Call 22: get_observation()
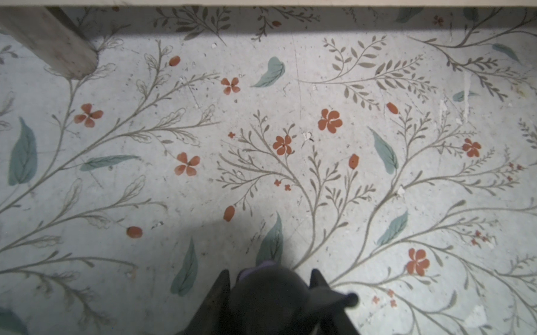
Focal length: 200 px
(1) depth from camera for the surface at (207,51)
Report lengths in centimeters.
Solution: 13.3cm
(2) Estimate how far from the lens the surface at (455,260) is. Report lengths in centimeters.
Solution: 12.3cm
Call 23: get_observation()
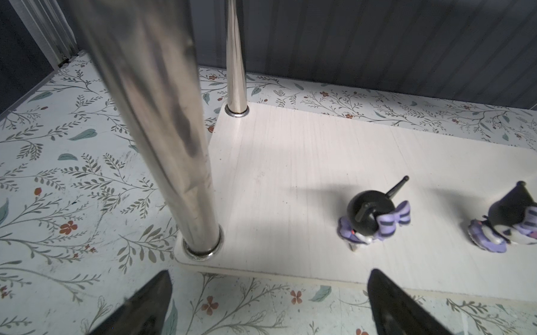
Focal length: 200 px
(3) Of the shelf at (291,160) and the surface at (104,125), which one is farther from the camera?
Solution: The surface at (104,125)
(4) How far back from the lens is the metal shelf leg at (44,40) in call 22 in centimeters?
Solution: 9.7cm
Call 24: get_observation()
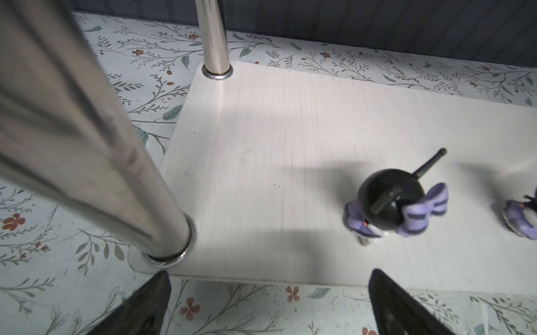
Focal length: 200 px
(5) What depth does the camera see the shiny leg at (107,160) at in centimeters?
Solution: 5.0cm
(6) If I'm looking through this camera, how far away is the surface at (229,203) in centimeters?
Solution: 13.7cm
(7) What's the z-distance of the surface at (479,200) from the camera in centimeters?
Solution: 16.5cm
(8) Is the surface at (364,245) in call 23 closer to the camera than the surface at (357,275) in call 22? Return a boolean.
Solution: False
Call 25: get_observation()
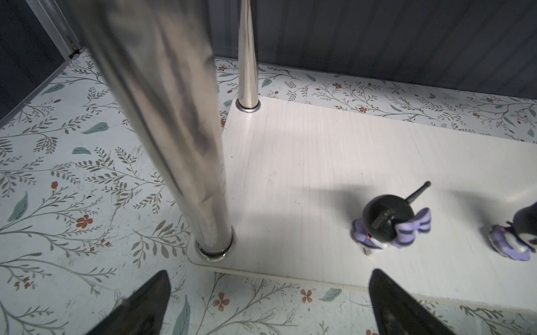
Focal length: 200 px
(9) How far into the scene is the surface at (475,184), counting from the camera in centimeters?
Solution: 22.4cm
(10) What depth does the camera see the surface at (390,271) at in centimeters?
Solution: 16.1cm
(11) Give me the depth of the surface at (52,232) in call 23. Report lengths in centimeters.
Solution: 20.4cm
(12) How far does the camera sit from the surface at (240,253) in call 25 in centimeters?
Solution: 15.5cm
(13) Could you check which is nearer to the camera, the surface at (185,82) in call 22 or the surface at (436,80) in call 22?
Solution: The surface at (185,82) in call 22
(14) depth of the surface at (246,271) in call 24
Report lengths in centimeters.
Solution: 11.8cm
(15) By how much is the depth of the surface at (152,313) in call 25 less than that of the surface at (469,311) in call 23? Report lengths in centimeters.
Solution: 13.4cm
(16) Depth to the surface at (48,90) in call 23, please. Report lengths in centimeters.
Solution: 32.3cm
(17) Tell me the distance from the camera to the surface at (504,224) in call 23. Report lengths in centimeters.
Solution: 16.2cm
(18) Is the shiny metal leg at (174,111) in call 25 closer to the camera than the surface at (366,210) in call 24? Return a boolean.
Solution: True
